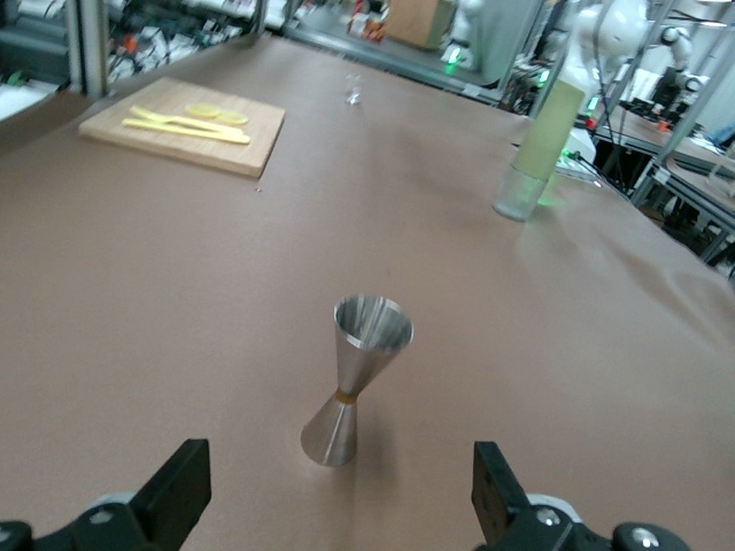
[request] Distance of the surface at 109,424 relative to the surface at 544,262?
[reply] 23.9 inches
[request] How far from the camera would you say the surface at 146,285 is?
[reply] 15.7 inches
[request] What's the z-distance of the surface at 156,333 from the camera?
[reply] 14.0 inches
[request] Need depth of the surface at 106,313 from the camera.
[reply] 14.1 inches
